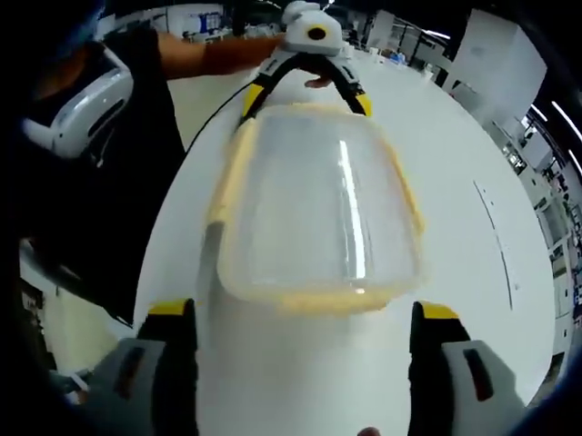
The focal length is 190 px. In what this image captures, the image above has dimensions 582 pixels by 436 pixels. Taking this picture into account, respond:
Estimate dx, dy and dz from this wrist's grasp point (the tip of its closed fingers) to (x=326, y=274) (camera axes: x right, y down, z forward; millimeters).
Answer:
(13, -3, 50)

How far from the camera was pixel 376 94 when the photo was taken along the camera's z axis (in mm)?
442

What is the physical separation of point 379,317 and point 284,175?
7.71 inches

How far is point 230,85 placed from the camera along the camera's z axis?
76.59 inches

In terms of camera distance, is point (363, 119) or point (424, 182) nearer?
point (363, 119)

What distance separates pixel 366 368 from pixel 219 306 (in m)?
0.149

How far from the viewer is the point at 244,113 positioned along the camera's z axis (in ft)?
0.652

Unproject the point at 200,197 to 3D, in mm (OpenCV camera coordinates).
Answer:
(-122, -28, 210)

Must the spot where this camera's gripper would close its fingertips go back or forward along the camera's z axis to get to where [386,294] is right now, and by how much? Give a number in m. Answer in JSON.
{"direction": "back", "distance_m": 0.030}

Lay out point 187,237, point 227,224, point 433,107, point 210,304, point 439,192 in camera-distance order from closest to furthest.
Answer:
point 227,224 < point 210,304 < point 187,237 < point 439,192 < point 433,107

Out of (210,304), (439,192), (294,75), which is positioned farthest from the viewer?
(294,75)

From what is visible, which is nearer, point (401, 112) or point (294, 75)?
point (401, 112)

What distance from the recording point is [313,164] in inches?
9.88

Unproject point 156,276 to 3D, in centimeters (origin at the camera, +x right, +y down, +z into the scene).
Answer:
(-15.4, 6.0, 15.7)

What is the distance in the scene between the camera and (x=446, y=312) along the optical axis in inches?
2.87

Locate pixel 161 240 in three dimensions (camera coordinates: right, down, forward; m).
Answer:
(-0.160, 0.023, 0.178)

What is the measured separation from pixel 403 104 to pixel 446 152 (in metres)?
0.224

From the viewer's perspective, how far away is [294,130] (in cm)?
29.0

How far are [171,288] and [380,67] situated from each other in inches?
48.08

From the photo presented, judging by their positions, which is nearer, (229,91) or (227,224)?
(227,224)

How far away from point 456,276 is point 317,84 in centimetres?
34.9

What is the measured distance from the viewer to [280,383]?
0.399ft

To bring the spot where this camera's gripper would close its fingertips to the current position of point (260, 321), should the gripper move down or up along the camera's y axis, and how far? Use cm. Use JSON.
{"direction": "down", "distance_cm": 3.4}

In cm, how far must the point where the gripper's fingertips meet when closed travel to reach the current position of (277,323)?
5.3

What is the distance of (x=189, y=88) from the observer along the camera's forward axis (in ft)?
6.255

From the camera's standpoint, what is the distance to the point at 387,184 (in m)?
0.247

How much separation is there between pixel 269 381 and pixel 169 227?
0.634ft
